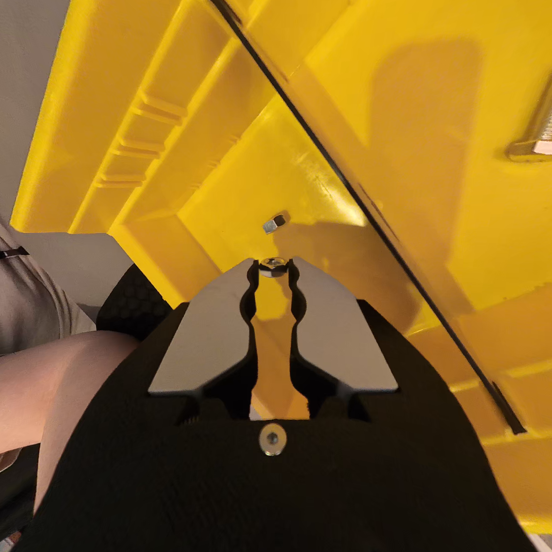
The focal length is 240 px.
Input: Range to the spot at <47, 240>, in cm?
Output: 28.7 cm
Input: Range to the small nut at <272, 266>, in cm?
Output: 13.7 cm
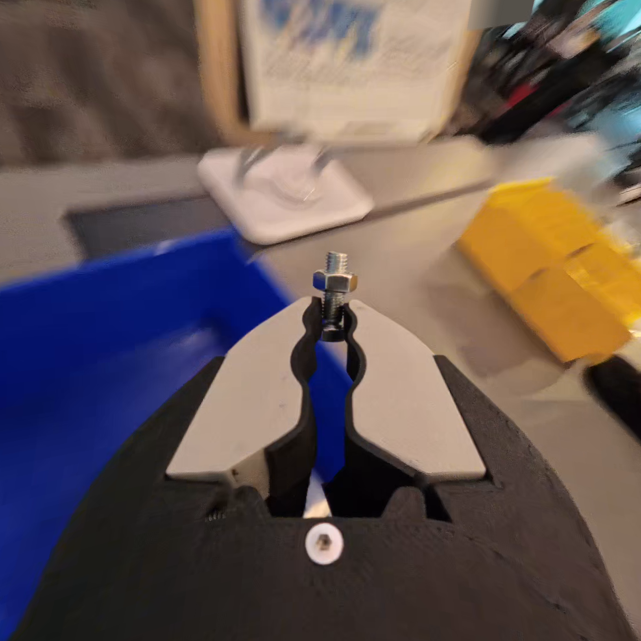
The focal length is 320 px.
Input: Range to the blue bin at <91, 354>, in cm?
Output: 25.4 cm
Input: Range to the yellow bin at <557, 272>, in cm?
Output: 43.8 cm
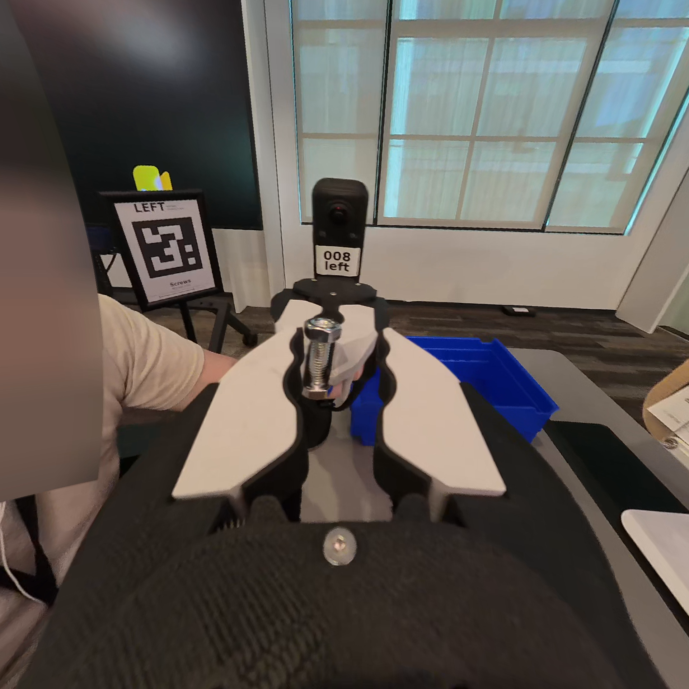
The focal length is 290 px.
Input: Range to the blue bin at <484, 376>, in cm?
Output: 61.1 cm
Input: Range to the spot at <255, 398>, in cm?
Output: 8.8 cm
